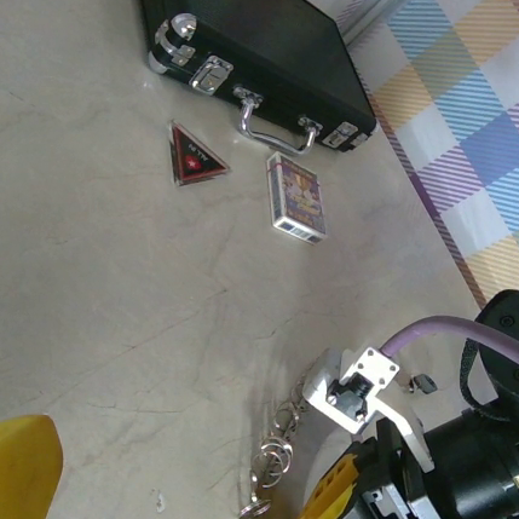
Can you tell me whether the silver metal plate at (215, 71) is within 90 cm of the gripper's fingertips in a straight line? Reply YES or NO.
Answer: YES
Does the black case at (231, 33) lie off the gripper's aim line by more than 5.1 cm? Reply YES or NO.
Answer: YES
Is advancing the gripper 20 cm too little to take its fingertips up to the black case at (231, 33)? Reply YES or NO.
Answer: YES
